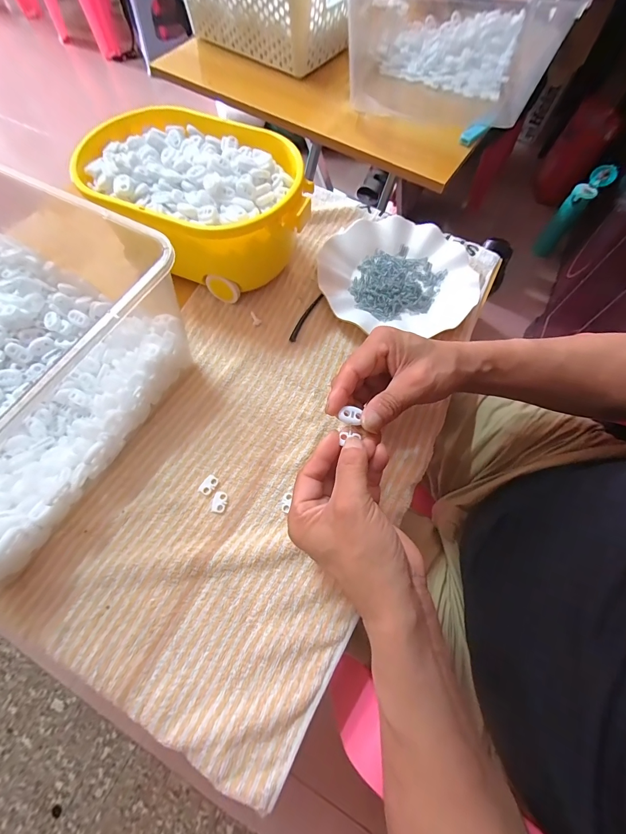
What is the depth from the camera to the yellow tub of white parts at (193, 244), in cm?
38.3
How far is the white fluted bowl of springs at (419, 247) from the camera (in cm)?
40.9
